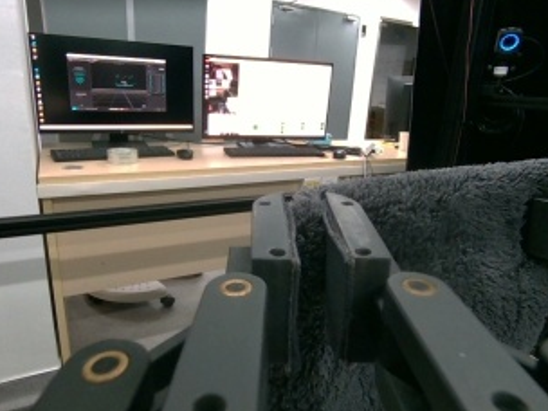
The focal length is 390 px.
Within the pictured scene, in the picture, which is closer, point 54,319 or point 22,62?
point 22,62

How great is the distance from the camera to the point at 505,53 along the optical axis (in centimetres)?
136.9

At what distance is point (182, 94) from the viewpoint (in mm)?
1667

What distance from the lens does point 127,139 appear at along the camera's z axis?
163.4cm

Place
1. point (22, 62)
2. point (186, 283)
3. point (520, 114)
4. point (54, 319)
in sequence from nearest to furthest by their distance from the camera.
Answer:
point (22, 62)
point (54, 319)
point (520, 114)
point (186, 283)

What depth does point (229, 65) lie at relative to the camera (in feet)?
5.51

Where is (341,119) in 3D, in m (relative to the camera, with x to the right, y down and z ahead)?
(0.906, -1.156, 5.312)

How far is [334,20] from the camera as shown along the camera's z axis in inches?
189.26

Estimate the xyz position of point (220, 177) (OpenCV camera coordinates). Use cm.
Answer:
(-19.1, -10.0, 139.5)

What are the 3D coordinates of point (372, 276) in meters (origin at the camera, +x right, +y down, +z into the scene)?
(0.018, 0.013, 0.071)

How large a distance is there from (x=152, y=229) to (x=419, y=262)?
1.32 meters

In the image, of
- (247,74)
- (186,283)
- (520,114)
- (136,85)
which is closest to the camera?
(520,114)

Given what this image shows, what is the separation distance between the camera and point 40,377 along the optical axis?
1.26 metres

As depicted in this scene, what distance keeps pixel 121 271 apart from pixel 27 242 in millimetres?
318

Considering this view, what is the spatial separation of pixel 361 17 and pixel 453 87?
409.2cm

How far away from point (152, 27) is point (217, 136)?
0.56 metres

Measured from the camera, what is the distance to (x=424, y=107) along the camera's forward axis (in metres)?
1.44

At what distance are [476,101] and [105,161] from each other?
53.31 inches

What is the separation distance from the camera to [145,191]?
1264mm

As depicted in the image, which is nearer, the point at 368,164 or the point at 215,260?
the point at 215,260

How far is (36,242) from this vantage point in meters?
1.16

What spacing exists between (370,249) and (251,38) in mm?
4565

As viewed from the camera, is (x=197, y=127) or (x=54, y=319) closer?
(x=54, y=319)
